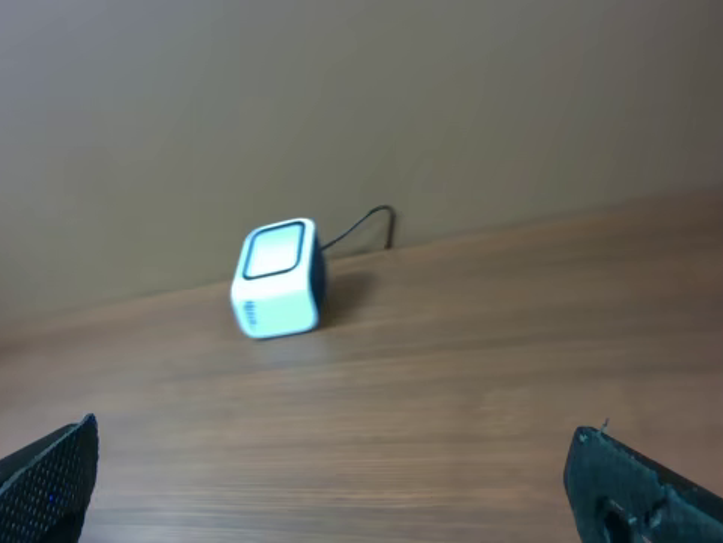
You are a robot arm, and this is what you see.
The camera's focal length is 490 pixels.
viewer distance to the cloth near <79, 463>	no cloth visible
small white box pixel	<279, 282>
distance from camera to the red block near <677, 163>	not in the image
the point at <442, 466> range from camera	317 mm
